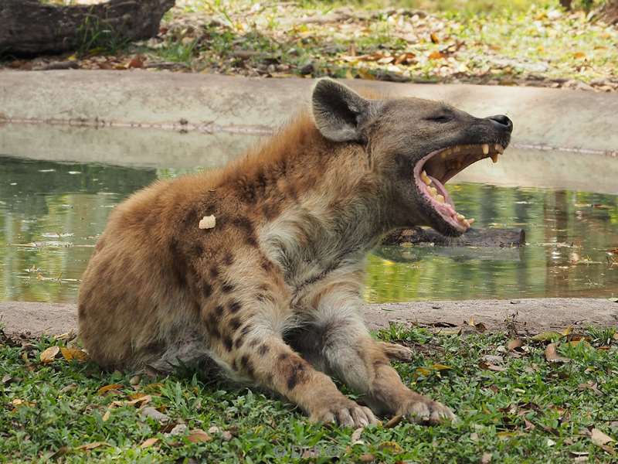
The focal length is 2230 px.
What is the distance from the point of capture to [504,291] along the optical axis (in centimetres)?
1284

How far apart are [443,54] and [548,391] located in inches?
913

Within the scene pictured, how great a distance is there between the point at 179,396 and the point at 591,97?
1743 centimetres

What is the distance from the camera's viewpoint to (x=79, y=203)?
1728 centimetres

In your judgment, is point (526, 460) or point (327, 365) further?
point (327, 365)

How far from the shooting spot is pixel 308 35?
33.2 metres

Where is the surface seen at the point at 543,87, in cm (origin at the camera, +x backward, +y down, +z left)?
(-2794, -182, -294)

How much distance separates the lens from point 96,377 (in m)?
8.39

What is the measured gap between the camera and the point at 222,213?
8180 mm

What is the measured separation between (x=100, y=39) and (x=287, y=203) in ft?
78.6

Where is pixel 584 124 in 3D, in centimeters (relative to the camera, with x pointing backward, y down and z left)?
(-2412, -116, -298)

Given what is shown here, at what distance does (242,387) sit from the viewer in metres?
7.86

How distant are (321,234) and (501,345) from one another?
1.54m

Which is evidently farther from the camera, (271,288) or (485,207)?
(485,207)

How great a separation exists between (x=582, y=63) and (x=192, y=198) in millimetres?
22096

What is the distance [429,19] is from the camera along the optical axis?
36.0m

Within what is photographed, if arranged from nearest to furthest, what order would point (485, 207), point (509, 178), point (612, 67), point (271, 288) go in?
point (271, 288)
point (485, 207)
point (509, 178)
point (612, 67)

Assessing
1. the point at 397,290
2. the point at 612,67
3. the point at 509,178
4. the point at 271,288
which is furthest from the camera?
the point at 612,67

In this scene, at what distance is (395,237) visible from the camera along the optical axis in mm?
15094

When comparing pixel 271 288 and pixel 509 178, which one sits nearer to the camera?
pixel 271 288

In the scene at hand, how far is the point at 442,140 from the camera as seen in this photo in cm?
839

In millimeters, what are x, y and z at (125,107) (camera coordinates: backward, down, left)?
(-26891, -1507, 2216)

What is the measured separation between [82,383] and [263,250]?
2.70ft
